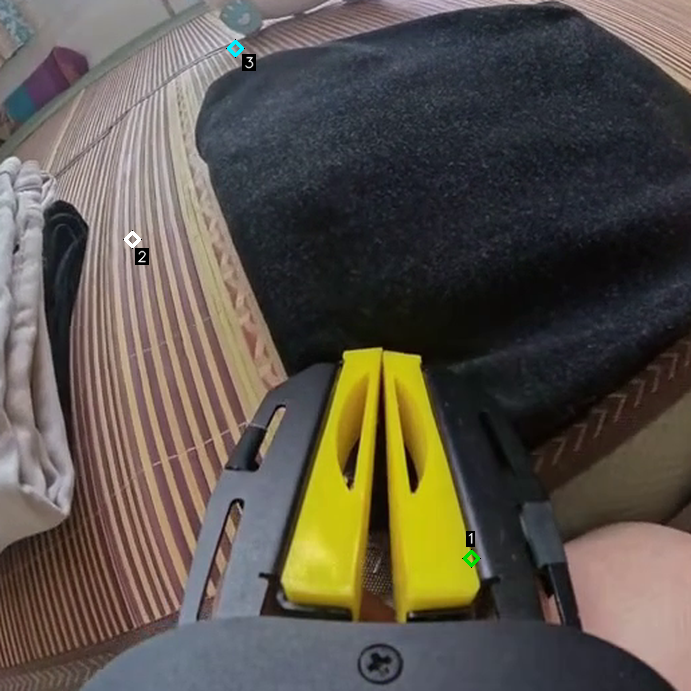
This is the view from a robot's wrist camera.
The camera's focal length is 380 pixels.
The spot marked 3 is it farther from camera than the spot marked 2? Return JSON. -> {"estimate": true}
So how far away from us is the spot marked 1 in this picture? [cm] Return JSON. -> {"estimate_cm": 6.3}
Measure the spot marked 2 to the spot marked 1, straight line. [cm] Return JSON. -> {"estimate_cm": 37.5}
